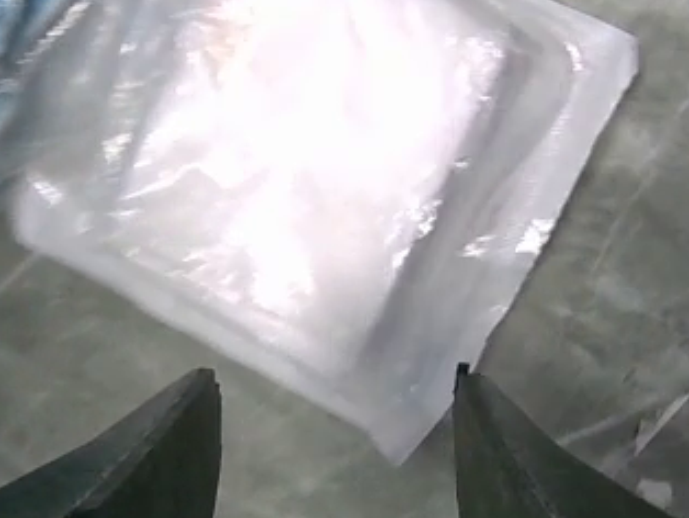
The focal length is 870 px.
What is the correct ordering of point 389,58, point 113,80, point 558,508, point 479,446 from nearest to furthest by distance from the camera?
point 558,508, point 479,446, point 389,58, point 113,80

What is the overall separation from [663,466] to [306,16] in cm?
11.6

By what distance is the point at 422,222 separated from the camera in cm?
16.5

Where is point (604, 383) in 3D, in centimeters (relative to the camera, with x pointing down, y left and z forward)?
(2.5, -5.3, 17.3)

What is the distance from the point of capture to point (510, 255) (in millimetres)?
172

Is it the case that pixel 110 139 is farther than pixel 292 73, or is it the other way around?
pixel 110 139

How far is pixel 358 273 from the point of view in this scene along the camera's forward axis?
166 mm

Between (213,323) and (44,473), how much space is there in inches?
3.84

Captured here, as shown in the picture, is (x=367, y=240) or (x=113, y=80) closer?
(x=367, y=240)

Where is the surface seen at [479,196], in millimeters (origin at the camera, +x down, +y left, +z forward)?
(-12, -27, 173)

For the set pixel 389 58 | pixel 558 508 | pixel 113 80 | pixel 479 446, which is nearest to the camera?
pixel 558 508

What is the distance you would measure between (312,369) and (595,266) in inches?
2.48

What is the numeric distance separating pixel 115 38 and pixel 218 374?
7.7 centimetres

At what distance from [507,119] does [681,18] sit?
3.6 centimetres

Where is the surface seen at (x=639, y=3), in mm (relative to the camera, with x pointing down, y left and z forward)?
(-47, -54, 157)

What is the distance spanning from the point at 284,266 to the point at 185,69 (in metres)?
0.05

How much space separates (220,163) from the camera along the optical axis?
7.16 inches

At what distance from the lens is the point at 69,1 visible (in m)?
0.18

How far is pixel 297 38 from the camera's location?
0.17 m

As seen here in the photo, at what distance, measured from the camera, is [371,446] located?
19.1cm

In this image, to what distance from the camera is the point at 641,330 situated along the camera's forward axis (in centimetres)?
16.8

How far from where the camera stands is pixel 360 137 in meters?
0.17

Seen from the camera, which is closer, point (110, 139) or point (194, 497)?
point (194, 497)
